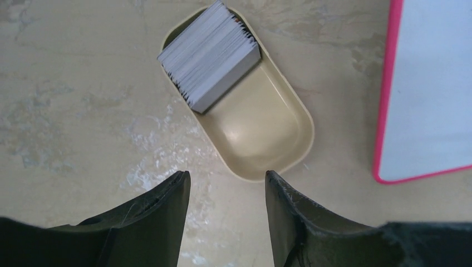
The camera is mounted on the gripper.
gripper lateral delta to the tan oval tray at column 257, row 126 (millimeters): right by 30
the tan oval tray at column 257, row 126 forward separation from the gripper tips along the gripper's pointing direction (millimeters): 120
